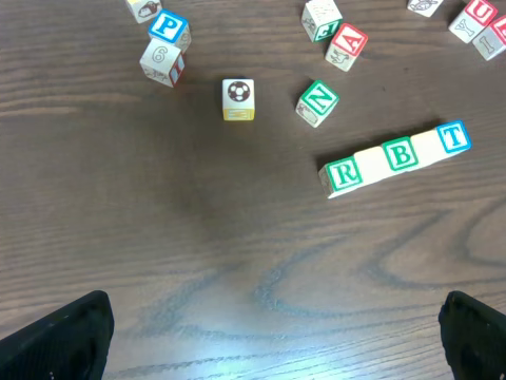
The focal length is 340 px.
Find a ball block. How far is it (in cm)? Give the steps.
Location: (161, 61)
Opposite edges: (154, 80), (171, 46)
Apparent size = √((171 - 154)² + (80 - 46)²) = 38 px
Physical size ≈ 3.7 cm
Distance = focal length · physical size / apparent size = 340 · 3.7 / 38 = 33.1 cm
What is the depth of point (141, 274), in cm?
31.4
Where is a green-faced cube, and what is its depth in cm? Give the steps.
Location: (339, 175)
Opposite edges: (321, 184), (359, 170)
Apparent size = √((359 - 321)² + (184 - 170)²) = 40 px
Physical size ≈ 3.8 cm
Distance = focal length · physical size / apparent size = 340 · 3.8 / 40 = 32.3 cm
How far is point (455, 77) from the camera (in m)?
0.386
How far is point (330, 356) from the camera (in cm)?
31.7
